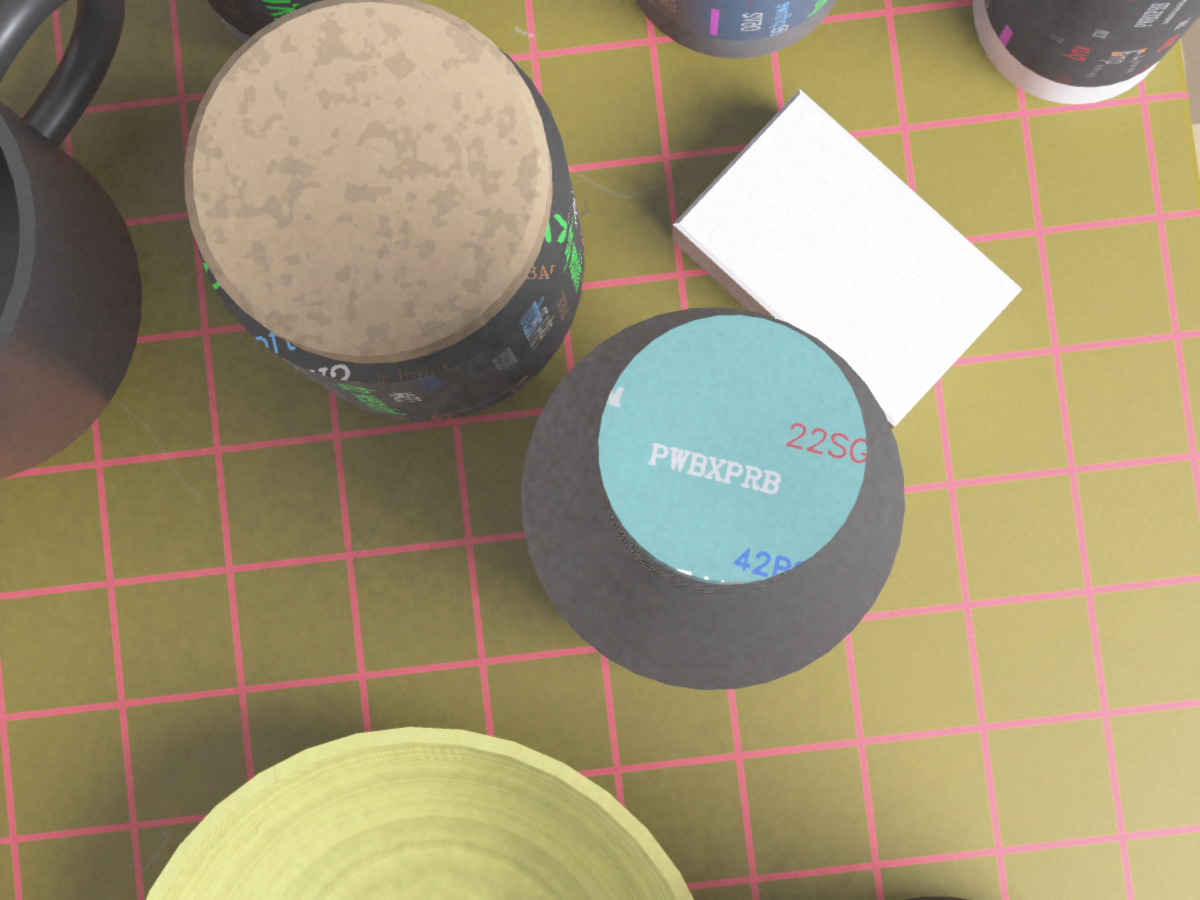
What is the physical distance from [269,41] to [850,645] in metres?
0.185

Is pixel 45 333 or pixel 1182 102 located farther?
pixel 1182 102

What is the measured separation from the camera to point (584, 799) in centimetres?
43.0

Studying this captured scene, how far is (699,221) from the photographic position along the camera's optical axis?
0.448 meters

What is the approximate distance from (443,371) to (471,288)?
0.025 metres

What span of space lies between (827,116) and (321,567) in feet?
0.488

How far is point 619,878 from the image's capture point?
442 millimetres

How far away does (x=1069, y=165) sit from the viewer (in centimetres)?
46.9

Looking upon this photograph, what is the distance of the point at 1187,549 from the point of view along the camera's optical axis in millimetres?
461

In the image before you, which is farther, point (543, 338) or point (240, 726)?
point (240, 726)

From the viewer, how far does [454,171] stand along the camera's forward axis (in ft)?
1.216

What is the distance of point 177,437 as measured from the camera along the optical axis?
0.469 m

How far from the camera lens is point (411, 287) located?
0.369 meters

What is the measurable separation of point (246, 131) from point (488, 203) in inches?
1.78

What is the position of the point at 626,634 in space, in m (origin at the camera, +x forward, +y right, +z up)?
(0.312, 0.004, -0.027)

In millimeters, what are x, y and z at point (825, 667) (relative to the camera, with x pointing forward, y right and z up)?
(461, 50, -48)

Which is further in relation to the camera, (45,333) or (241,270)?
(45,333)
